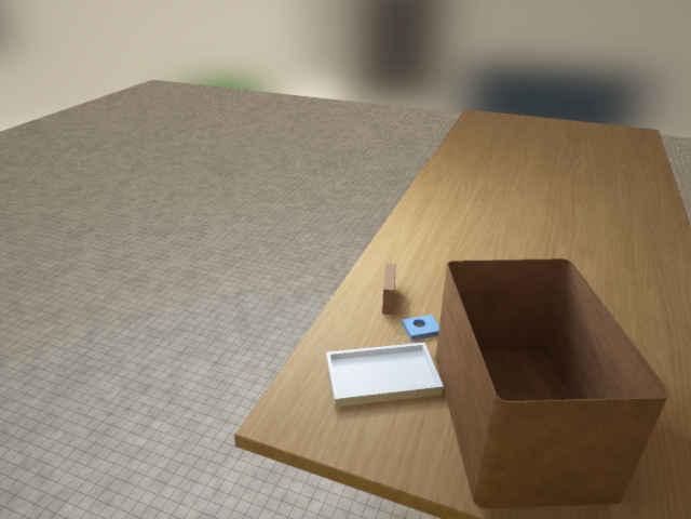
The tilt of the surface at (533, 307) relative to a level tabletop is 90 deg.
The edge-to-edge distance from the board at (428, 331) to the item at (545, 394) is 4.9 centimetres.
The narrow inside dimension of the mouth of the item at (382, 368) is 10.2 centimetres.
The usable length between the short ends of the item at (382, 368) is 17.2 centimetres.
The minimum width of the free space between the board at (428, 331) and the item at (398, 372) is 3.1 centimetres.
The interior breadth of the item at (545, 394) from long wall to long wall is 20.5 centimetres.
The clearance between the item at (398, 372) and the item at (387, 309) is 11.3 centimetres.
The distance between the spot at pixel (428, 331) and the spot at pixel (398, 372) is 12.4 centimetres.
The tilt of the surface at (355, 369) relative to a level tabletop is 0 deg.
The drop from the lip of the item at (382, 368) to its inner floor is 1.4 centimetres.
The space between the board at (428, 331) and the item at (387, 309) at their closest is 3.3 centimetres.
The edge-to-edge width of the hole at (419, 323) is 2.5 centimetres.
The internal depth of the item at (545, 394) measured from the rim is 20.2 centimetres.
